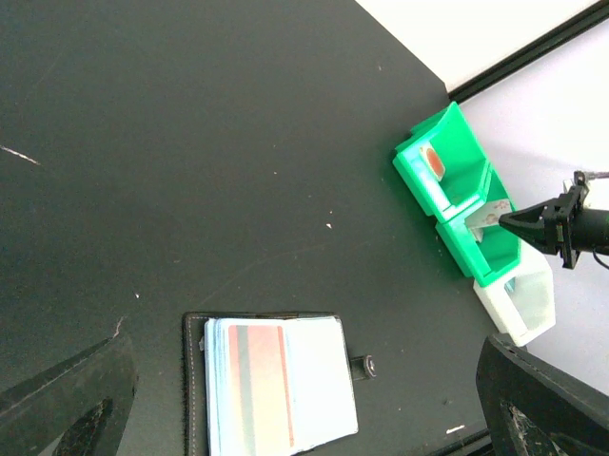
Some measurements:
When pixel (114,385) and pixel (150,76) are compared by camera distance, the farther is pixel (150,76).
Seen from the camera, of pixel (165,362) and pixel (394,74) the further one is pixel (394,74).
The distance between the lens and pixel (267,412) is 25.4cm.
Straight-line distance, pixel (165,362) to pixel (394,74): 61.5cm.
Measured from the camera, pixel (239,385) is 24.5cm away.
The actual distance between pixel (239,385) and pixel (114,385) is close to 17.2cm.
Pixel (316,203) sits 38.7cm from the camera.
